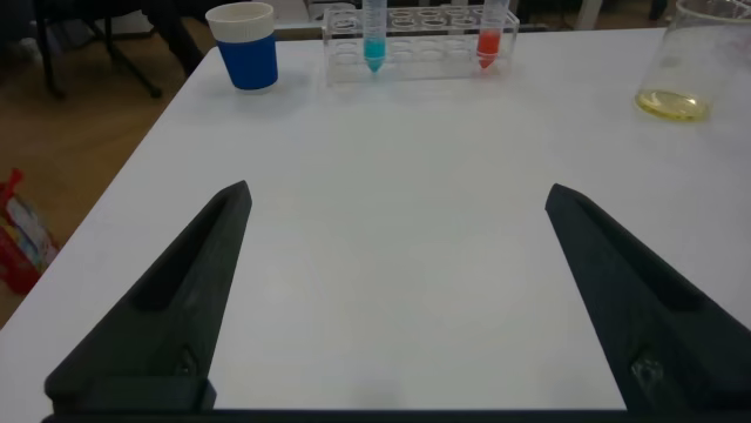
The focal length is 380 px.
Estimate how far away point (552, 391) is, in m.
0.22
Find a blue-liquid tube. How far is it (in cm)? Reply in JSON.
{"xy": [377, 18], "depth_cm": 45.0}
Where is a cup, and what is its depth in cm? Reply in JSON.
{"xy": [241, 21], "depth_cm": 41.7}
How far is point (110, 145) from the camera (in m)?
1.72
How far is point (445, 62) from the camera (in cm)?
51.8
